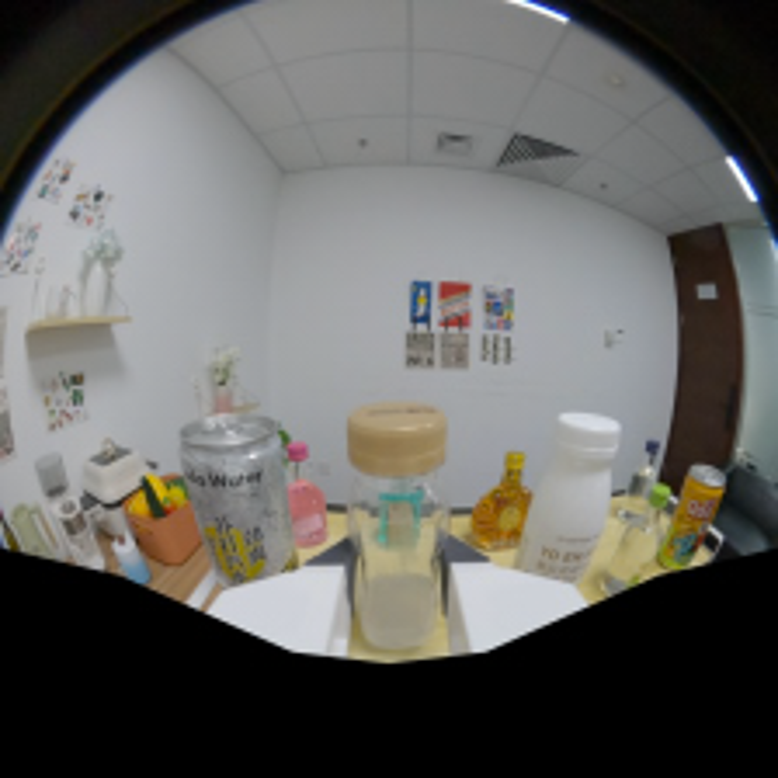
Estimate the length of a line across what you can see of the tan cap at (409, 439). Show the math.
Actual size ≈ 3.0 cm
Edge pixels: (349, 439), (446, 439)
Apparent size = 446 − 349 = 97 px
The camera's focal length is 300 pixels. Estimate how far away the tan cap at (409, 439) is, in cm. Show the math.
Depth = focal length × actual size / apparent size = 300 × 3.0 / 97 = 9.3 cm
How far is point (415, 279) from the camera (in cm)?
185.6
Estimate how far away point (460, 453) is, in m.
2.014
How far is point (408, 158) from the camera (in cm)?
163.3
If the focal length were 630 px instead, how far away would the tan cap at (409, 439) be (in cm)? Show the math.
Depth = focal length × actual size / apparent size = 630 × 3.0 / 97 = 19.5 cm
